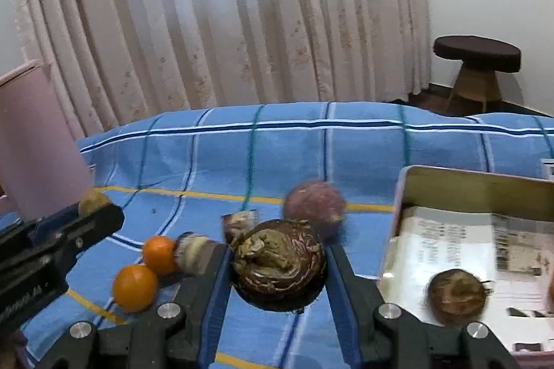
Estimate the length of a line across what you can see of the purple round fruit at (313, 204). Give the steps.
Real size ≈ 4.6 cm
Edge pixels: (291, 190), (342, 224)
Size in the image = √((342 - 291)² + (224 - 190)²) = 61 px
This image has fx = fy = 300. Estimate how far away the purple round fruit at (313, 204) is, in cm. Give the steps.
Distance from the camera = focal length · real size / size in the image = 300 · 4.6 / 61 = 22.6 cm
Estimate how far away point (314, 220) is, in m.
0.219
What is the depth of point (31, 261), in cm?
10.7
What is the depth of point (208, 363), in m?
0.069
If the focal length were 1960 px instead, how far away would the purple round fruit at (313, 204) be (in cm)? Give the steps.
Distance from the camera = focal length · real size / size in the image = 1960 · 4.6 / 61 = 147.8 cm
